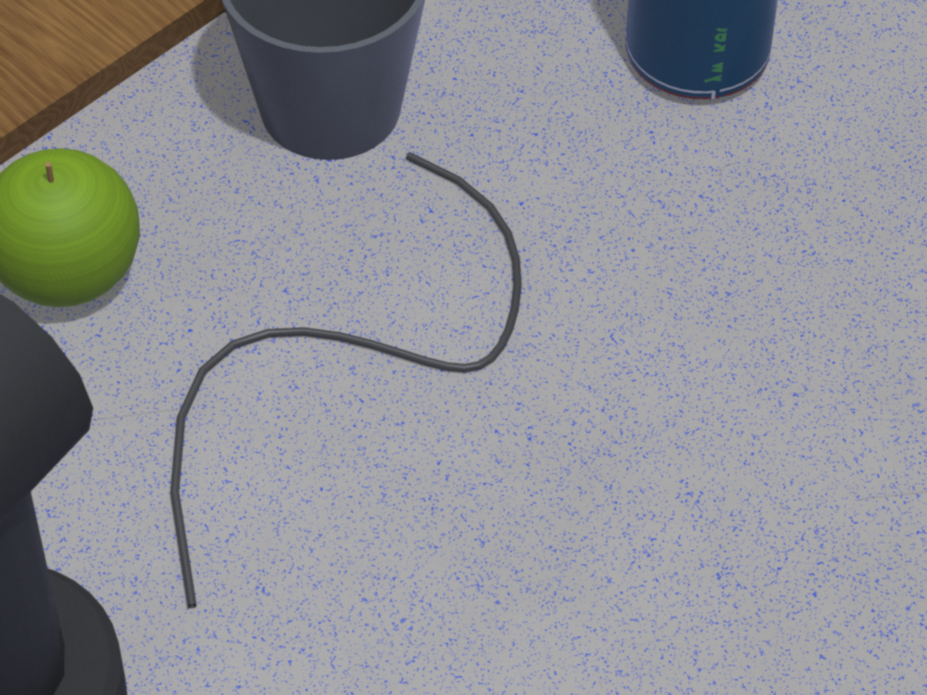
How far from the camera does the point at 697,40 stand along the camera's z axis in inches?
48.10

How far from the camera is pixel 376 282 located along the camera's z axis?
1198 millimetres

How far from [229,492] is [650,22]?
0.929ft

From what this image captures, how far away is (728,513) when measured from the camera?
1129 millimetres

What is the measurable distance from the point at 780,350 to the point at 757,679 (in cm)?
15.9

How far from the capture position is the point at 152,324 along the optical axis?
1184mm

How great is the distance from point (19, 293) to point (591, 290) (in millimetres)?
241

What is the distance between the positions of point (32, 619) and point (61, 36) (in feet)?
1.178

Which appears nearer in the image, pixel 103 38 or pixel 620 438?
pixel 620 438

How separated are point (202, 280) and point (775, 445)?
254mm

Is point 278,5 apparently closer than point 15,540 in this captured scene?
No

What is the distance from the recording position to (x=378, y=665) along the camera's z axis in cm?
108.7

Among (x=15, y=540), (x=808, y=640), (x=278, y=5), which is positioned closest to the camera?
(x=15, y=540)

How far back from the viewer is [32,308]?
118.9cm

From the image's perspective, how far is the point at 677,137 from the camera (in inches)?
49.10

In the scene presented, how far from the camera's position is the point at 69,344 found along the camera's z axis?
117.8 centimetres

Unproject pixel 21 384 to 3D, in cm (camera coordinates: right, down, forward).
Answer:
(-14.3, 1.2, 90.6)

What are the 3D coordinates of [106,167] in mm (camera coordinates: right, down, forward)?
(-149, -75, 1169)

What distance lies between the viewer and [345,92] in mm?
1191

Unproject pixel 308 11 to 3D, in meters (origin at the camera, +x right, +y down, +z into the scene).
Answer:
(-0.069, -0.150, 1.253)

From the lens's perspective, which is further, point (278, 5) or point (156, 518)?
point (278, 5)

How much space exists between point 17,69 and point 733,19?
12.50 inches

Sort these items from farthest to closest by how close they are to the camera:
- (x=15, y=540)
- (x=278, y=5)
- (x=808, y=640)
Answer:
1. (x=278, y=5)
2. (x=808, y=640)
3. (x=15, y=540)
